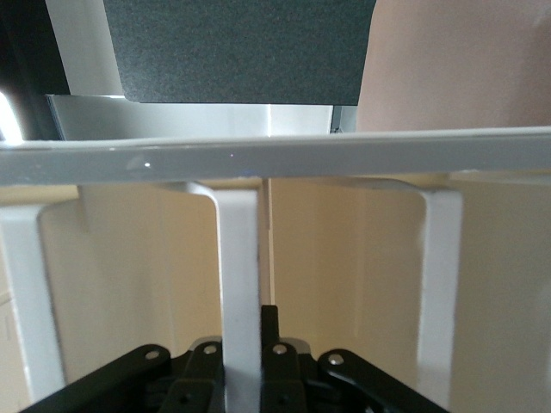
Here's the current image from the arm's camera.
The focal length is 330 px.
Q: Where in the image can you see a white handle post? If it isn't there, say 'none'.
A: (240, 284)
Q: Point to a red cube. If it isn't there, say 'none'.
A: none
